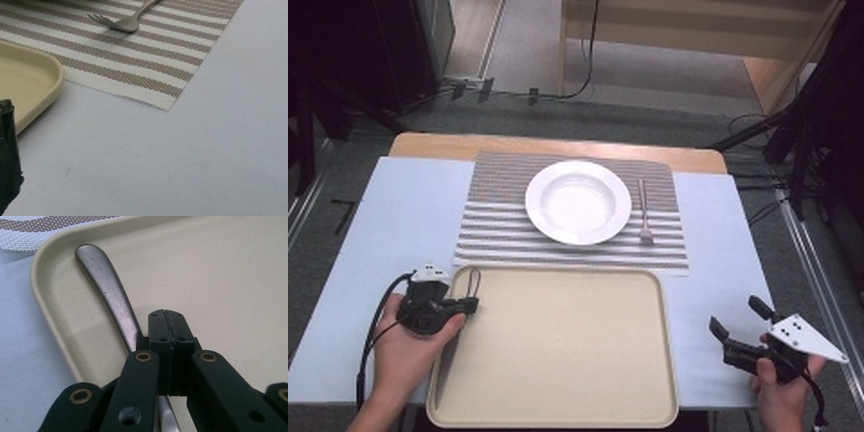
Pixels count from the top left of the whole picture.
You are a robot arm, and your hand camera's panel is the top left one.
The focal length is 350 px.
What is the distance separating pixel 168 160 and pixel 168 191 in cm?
2.1

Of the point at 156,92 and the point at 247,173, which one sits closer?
the point at 247,173

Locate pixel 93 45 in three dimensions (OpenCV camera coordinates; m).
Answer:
(-0.040, -0.050, 0.280)

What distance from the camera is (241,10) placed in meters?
0.350

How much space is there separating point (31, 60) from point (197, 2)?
0.635ft

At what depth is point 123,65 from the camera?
0.260 m

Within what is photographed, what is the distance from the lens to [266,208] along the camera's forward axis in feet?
0.531

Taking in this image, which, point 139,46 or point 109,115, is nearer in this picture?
point 109,115

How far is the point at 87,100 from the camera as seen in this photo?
0.226m

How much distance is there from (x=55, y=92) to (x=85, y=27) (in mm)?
114

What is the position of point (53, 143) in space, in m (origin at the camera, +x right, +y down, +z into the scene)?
(-0.051, 0.020, 0.193)

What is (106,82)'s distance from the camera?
0.240 meters

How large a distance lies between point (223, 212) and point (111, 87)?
0.115m

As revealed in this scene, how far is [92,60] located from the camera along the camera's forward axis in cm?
26.4

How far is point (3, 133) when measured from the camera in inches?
3.49

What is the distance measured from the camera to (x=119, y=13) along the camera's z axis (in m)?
0.333

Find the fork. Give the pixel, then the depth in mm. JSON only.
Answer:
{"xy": [139, 8], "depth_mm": 331}

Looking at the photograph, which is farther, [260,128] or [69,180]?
[260,128]
